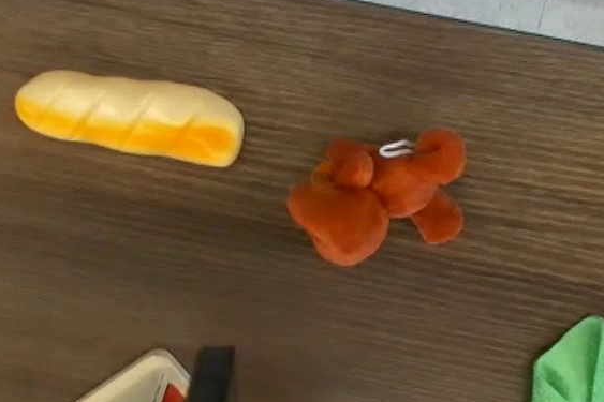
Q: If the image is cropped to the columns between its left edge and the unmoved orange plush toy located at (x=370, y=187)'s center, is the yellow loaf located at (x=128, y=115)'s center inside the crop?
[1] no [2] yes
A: [2] yes
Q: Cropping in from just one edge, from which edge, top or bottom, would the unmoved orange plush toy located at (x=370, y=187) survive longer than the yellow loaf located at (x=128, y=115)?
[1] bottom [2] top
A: [2] top
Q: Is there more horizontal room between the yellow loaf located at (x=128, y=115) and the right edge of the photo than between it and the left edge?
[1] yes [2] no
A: [1] yes
